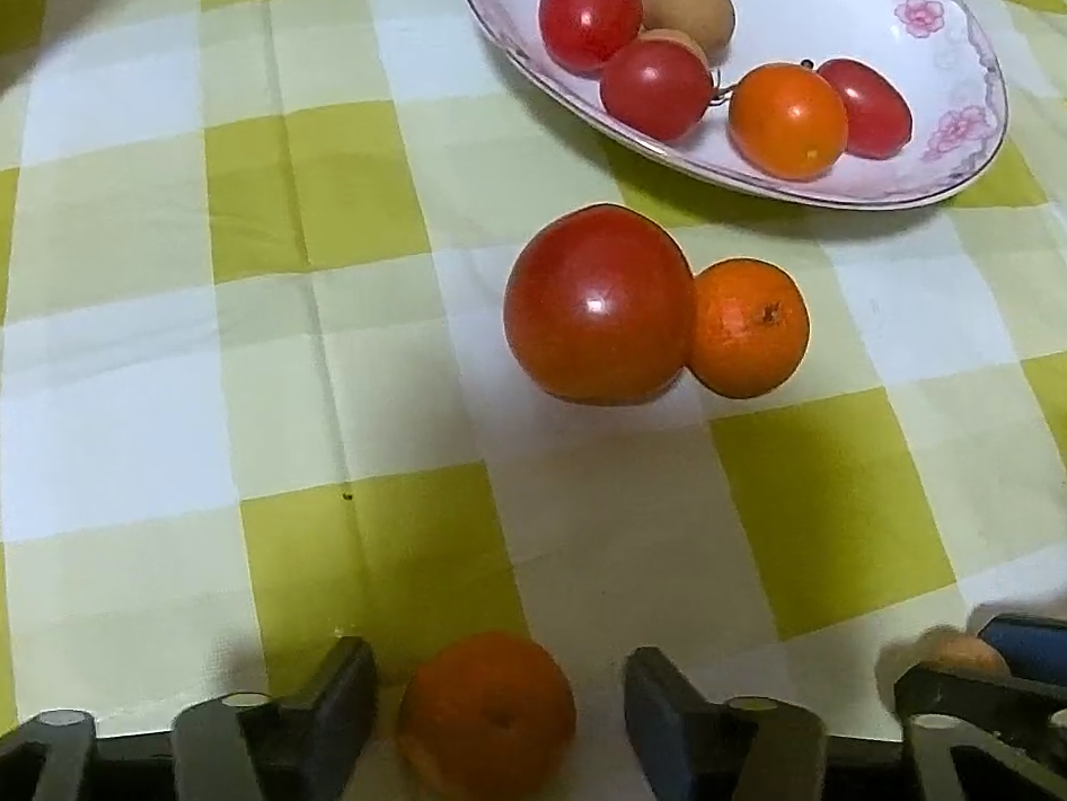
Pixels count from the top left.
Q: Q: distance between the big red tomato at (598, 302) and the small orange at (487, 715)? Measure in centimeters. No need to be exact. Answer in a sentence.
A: The big red tomato at (598, 302) and the small orange at (487, 715) are 8 cm apart.
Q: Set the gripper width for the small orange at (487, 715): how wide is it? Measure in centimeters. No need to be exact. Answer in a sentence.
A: The real width of the small orange at (487, 715) is roughly 3 cm.
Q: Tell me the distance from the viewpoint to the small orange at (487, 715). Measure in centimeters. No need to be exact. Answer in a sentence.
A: In this image, the depth of the small orange at (487, 715) is roughly 14 cm.
